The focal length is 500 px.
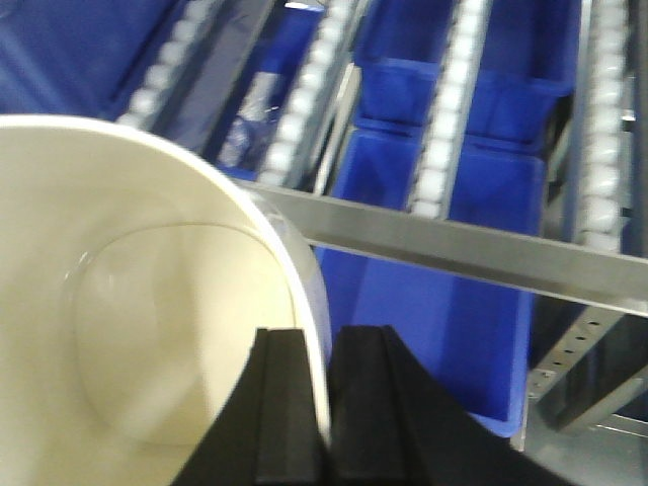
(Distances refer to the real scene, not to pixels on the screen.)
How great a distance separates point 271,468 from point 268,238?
5.2 cm

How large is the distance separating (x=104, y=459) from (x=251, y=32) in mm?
477

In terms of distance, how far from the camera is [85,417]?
168 mm

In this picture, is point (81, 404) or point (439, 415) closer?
point (439, 415)

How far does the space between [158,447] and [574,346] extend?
2.190 feet

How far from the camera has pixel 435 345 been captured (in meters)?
0.828

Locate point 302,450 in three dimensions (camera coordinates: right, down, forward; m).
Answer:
(-0.003, 0.033, 0.074)

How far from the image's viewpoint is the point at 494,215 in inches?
39.18

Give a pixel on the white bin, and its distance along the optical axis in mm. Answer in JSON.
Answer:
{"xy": [133, 305], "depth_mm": 177}

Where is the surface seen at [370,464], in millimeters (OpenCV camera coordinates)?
(7, 34, 73)

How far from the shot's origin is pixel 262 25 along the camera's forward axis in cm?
55.2

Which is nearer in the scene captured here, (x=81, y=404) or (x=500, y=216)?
(x=81, y=404)

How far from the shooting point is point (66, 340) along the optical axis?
17.0 cm

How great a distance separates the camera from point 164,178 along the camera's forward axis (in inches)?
5.40

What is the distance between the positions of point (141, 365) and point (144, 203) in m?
0.059

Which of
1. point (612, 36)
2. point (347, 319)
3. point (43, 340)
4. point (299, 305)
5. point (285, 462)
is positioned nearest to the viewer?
point (285, 462)

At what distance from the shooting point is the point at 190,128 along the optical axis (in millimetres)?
482

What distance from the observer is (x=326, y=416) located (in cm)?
8.6
